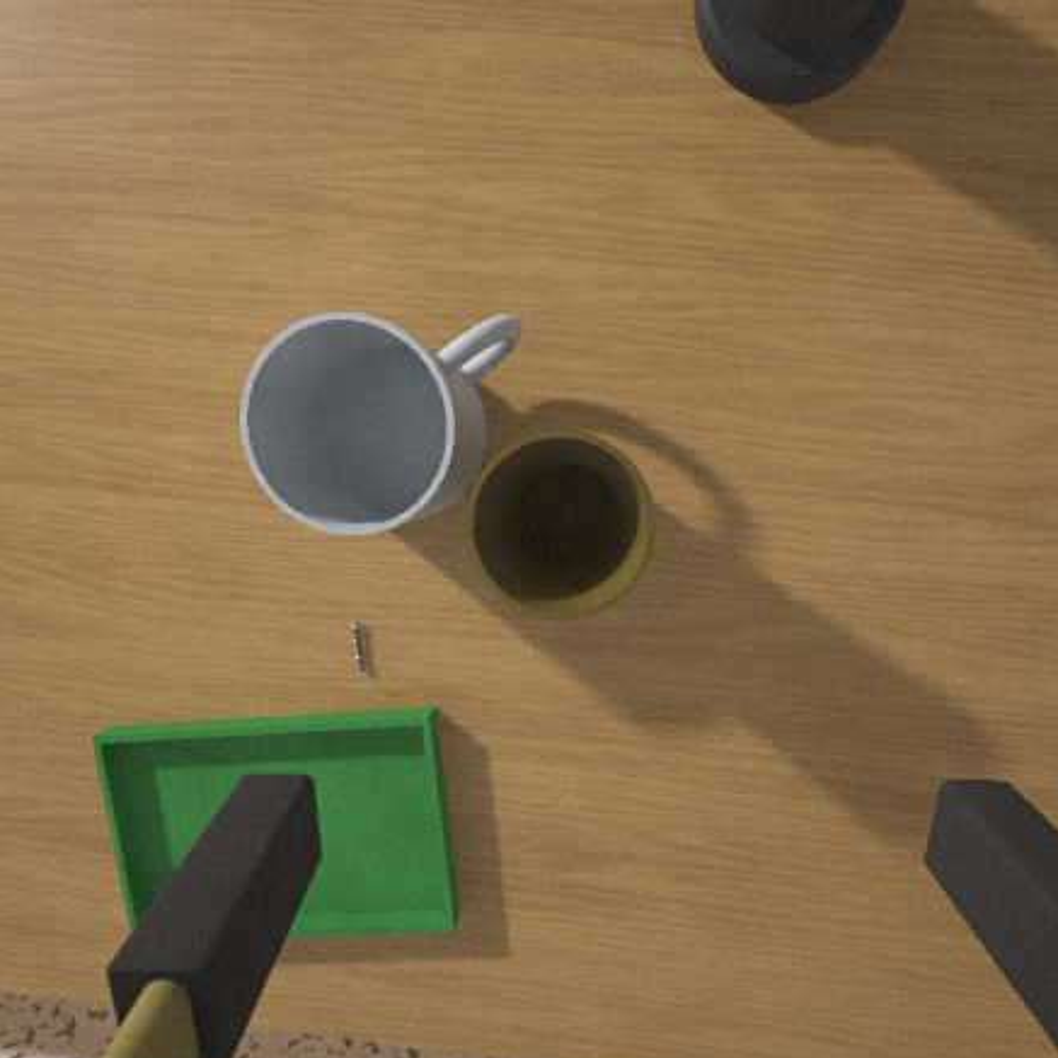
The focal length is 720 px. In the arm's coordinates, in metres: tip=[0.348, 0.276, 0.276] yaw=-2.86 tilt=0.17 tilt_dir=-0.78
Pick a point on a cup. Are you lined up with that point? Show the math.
Cup: pixel (560, 524)
Going straight down, the gripper lands at: (614, 552)
Error right in the image ≈ -0.028 m
Error up in the image ≈ 0.009 m
Image right, in the arm's axes = (cos(yaw), sin(yaw)) = (cos(-2.86), sin(-2.86)) = (-0.961, -0.278)
Image up, in the arm's axes = (-sin(yaw), cos(yaw)) = (0.278, -0.961)
Move = error right · image right + error up · image up = -0.028 · (-0.961, -0.278) + 0.009 · (0.278, -0.961) = (0.029, -0.001) m
Goal = tip + move = (0.348, 0.276) + (0.029, -0.001) = (0.377, 0.275) m
Distance to move = √(0.029² + (-0.001)²) = 0.029 m
Lined up (within 0.02 m)? 0.029 ≥ 0.02, so no
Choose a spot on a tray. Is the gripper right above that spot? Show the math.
Tray: pixel (359, 809)
Going straight down, the gripper lands at: (614, 552)
Error right in the image ≈ -0.138 m
Error up in the image ≈ -0.153 m
Image right, in the arm's axes = (cos(yaw), sin(yaw)) = (cos(-2.86), sin(-2.86)) = (-0.961, -0.278)
Image up, in the arm's axes = (-sin(yaw), cos(yaw)) = (0.278, -0.961)
Move = error right · image right + error up · image up = -0.138 · (-0.961, -0.278) + (-0.153) · (0.278, -0.961) = (0.090, 0.185) m
Goal = tip + move = (0.348, 0.276) + (0.090, 0.185) = (0.438, 0.461) m
Distance to move = √(0.090² + 0.185²) = 0.206 m
Lined up (within 0.02 m)? 0.206 ≥ 0.02, so no
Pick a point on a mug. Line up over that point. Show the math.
Mug: pixel (369, 420)
Going straight down, the gripper lands at: (614, 552)
Error right in the image ≈ -0.125 m
Error up in the image ≈ 0.060 m
Image right, in the arm's axes = (cos(yaw), sin(yaw)) = (cos(-2.86), sin(-2.86)) = (-0.961, -0.278)
Image up, in the arm's axes = (-sin(yaw), cos(yaw)) = (0.278, -0.961)
Move = error right · image right + error up · image up = -0.125 · (-0.961, -0.278) + 0.060 · (0.278, -0.961) = (0.137, -0.023) m
Goal = tip + move = (0.348, 0.276) + (0.137, -0.023) = (0.485, 0.253) m
Distance to move = √(0.137² + (-0.023)²) = 0.139 m
Lined up before moving (within 0.02 m)? 0.139 ≥ 0.02, so no
